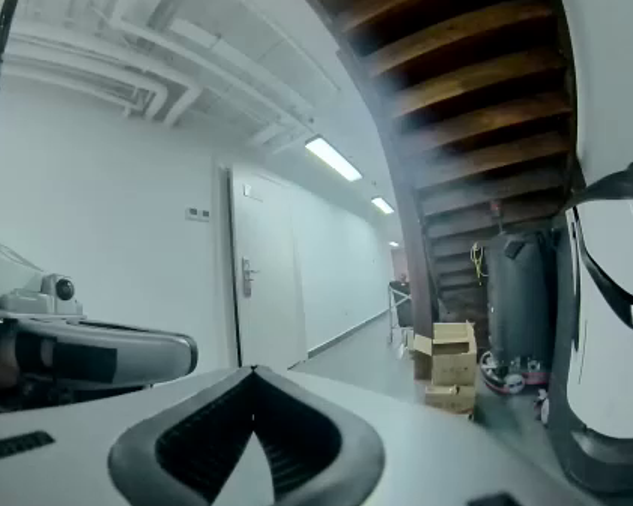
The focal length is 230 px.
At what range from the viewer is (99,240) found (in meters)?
0.945

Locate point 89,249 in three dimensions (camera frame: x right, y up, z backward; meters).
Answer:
(-1.269, 0.023, -0.884)

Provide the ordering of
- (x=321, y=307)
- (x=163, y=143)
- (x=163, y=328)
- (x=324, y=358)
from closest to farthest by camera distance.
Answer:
(x=163, y=328), (x=163, y=143), (x=324, y=358), (x=321, y=307)

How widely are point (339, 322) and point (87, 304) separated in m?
3.159

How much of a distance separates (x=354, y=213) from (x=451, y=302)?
103.15 inches

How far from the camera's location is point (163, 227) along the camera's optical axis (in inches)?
52.21

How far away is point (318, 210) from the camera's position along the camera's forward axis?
3358mm

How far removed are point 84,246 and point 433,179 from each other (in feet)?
7.769

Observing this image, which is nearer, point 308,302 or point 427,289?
point 427,289

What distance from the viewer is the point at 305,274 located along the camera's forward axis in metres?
2.796

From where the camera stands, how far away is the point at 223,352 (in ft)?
5.233

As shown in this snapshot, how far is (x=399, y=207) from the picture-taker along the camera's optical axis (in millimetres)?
2002

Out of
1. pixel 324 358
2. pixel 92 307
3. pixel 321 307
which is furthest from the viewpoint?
pixel 321 307

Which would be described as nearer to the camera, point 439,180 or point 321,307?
point 439,180

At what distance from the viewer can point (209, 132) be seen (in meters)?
1.819

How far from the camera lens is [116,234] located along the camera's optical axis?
3.408 ft

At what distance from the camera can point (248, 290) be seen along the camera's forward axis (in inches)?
74.34

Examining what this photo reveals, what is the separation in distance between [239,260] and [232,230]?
271mm

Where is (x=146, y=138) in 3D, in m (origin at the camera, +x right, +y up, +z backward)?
(-1.210, 0.881, -1.273)

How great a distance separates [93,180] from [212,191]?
95.0 cm

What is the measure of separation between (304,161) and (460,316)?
2967mm

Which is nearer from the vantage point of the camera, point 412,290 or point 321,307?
point 412,290

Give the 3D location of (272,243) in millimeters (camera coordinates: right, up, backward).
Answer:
(-438, 93, -2286)
